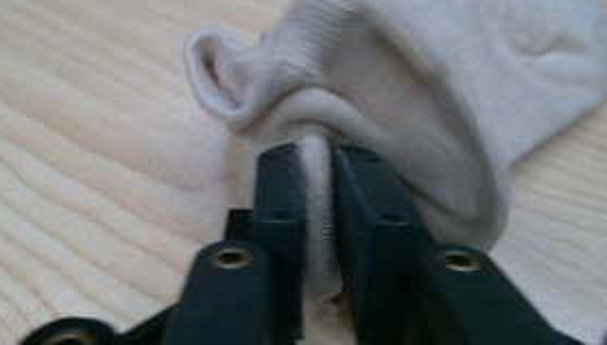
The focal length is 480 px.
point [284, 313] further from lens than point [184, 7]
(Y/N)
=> N
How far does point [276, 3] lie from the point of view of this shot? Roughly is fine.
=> 195 millimeters
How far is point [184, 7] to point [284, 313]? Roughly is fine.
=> 156 millimeters
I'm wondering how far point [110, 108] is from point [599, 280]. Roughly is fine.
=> 166 millimeters
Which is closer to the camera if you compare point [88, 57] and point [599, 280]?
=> point [599, 280]
